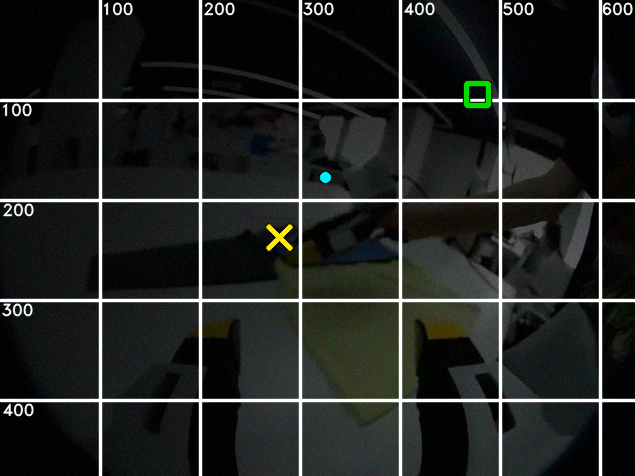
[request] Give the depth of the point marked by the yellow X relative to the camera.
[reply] Around 44.1 centimeters.
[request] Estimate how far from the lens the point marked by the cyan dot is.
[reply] The camera is 302.2 centimeters from the point marked by the cyan dot.
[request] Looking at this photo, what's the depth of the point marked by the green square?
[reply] 230.5 centimeters, roughly.
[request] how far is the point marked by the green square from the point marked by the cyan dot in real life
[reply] Estimated: 311.8 centimeters.
